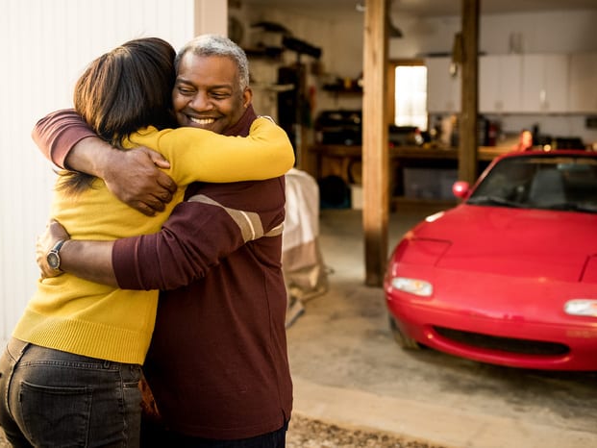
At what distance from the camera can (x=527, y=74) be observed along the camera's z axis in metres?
12.6

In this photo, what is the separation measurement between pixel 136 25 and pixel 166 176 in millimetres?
2295

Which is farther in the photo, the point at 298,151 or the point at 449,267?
the point at 298,151

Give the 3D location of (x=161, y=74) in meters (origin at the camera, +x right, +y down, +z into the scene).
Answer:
(-0.29, -0.32, 1.67)

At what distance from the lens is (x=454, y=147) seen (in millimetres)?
12613

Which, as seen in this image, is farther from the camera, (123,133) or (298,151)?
(298,151)

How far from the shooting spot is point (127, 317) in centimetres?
158

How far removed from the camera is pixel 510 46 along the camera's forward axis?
43.1 ft

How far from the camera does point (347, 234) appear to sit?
33.4 feet

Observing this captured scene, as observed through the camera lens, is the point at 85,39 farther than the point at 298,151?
No

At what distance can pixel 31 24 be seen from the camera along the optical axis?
3994 millimetres

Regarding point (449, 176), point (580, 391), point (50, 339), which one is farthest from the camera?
point (449, 176)

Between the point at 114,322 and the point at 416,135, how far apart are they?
472 inches

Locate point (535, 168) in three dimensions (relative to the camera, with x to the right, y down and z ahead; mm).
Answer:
(1694, -394, 5592)

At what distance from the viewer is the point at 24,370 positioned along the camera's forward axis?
1.55 meters

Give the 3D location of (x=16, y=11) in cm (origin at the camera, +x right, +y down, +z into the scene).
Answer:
(-147, -111, 406)

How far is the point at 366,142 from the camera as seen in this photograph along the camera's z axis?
22.8 feet

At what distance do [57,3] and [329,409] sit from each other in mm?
2432

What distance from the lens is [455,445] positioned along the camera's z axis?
3.40 metres

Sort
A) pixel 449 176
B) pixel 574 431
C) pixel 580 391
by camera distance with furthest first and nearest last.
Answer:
pixel 449 176 → pixel 580 391 → pixel 574 431

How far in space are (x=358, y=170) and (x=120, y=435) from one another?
12.1m

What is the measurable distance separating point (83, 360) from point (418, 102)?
1311 cm

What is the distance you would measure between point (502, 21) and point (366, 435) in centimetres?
1108
